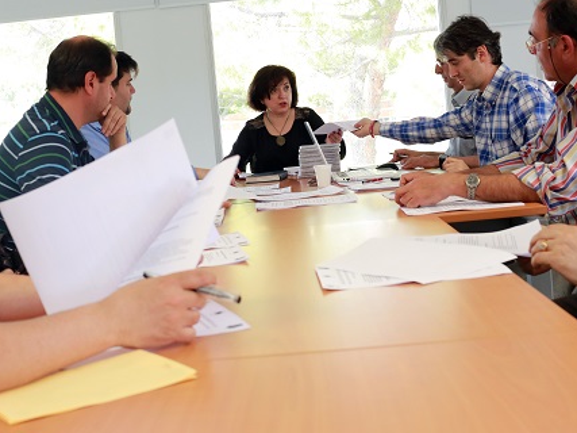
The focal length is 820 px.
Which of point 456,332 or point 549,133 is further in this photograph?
point 549,133

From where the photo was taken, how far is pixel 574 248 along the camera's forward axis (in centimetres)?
189

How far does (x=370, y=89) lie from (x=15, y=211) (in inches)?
244

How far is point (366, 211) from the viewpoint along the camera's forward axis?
9.23ft

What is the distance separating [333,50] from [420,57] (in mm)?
763

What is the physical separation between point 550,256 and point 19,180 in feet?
5.56

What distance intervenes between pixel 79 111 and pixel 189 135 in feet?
13.4

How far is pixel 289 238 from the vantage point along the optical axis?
7.75ft

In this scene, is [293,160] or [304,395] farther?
[293,160]

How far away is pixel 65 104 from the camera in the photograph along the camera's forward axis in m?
3.12

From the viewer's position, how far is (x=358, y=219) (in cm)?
263

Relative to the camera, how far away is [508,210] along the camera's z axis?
2794 mm

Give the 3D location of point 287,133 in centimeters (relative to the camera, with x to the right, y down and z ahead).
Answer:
(-1, -57, 558)

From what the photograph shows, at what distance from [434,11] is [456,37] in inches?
124

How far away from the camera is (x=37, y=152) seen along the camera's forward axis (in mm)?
2691

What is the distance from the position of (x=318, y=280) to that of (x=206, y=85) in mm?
5642

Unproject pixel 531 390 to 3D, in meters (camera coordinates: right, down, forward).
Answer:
(0.30, 0.21, 1.03)

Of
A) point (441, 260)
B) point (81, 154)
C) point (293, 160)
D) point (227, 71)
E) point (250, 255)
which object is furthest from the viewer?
point (227, 71)

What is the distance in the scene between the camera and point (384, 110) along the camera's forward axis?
284 inches

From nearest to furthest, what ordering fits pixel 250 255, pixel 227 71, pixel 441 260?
pixel 441 260 < pixel 250 255 < pixel 227 71

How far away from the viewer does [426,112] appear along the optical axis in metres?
7.28

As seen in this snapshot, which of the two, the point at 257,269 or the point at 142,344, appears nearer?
the point at 142,344

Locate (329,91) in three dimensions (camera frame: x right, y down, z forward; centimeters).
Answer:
(36, -110, 722)
